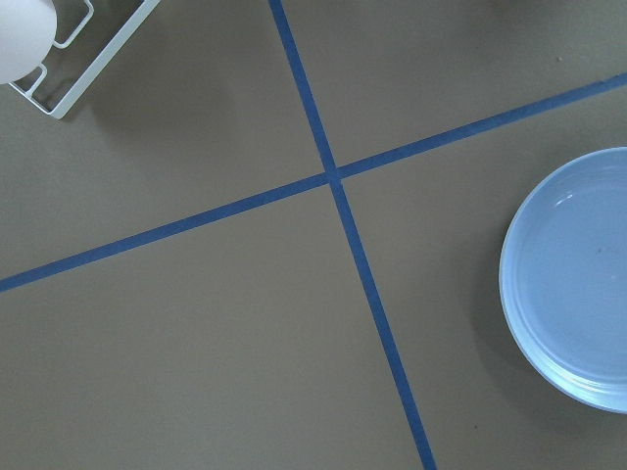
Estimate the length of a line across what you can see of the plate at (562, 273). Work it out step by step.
Actual size ~ 17.1 cm
Edges: (563, 166), (563, 391)
Size in pixels = 391 - 166 = 225 px
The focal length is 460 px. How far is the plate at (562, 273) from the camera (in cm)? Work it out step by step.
Depth = focal length * actual size / size in pixels = 460 * 17.1 / 225 = 35.0 cm
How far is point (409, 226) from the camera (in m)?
0.374
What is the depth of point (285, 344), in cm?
37.5
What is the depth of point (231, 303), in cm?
37.7
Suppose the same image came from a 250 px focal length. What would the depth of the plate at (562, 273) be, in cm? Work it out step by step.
Depth = focal length * actual size / size in pixels = 250 * 17.1 / 225 = 19.0 cm
